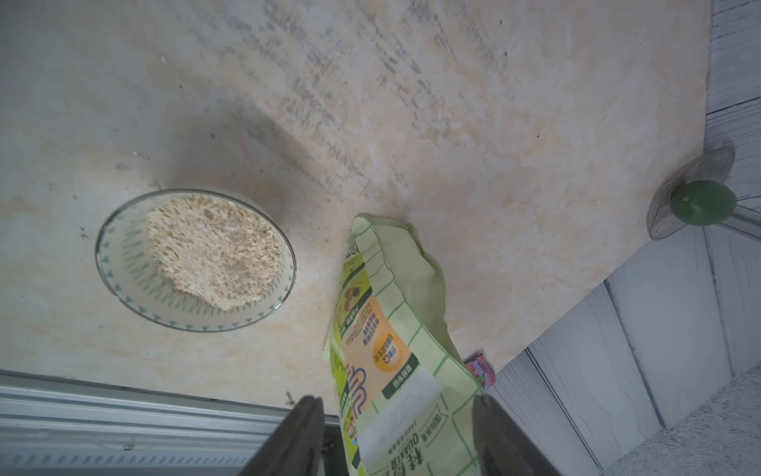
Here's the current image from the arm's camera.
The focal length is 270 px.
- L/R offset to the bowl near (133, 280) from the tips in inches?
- left: 7.2 in
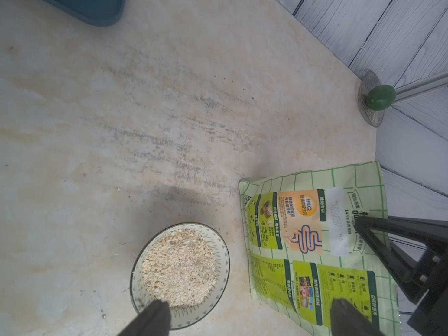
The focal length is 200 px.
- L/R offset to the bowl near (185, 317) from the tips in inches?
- left: 2.8 in
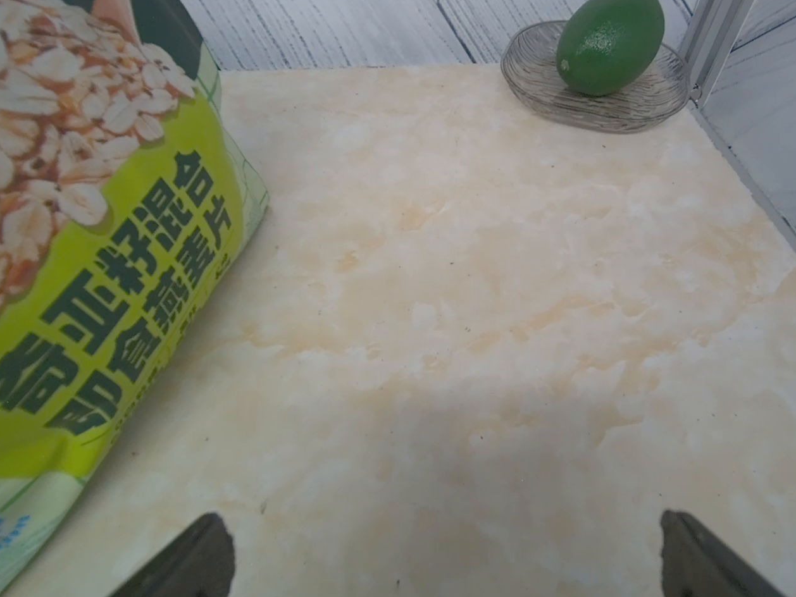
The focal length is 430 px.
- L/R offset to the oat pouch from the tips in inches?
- left: 4.7 in
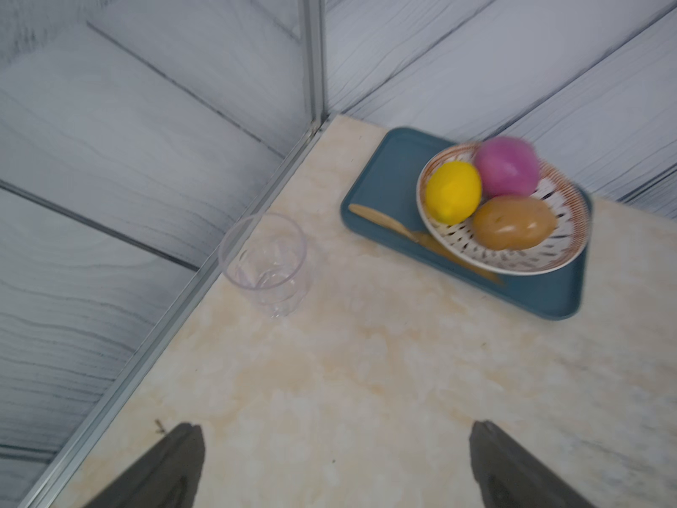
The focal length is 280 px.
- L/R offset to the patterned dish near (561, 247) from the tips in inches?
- right: 10.9 in
